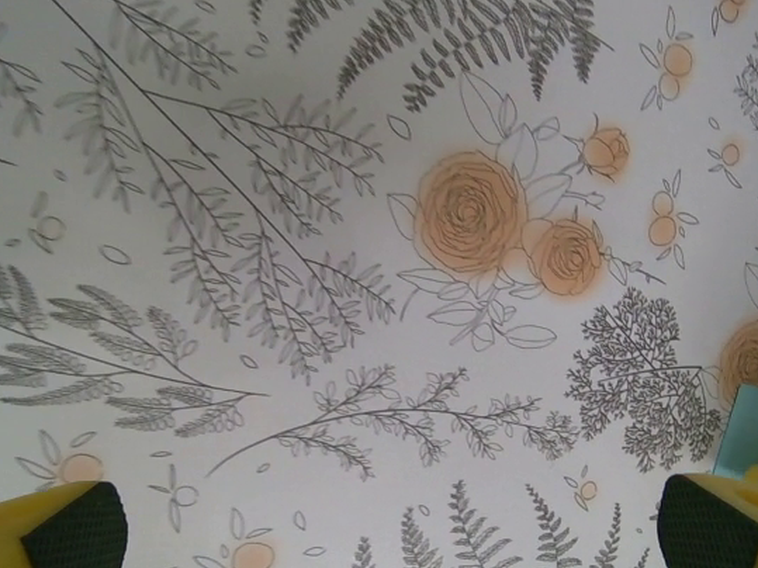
how much further forward from fingertips to the paper @ (381, 266)
A: 0.131 m
B: 0.043 m
C: 0.090 m
D: 0.062 m
=> C
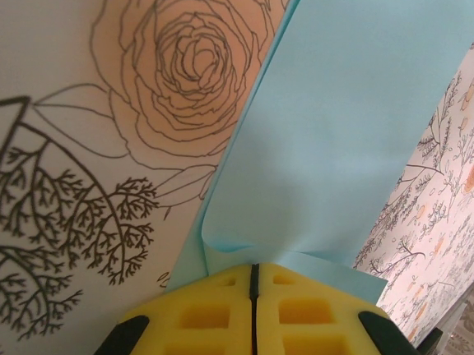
how much further forward from fingertips to the turquoise paper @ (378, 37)
(Unit: metres)
=> 0.028 m
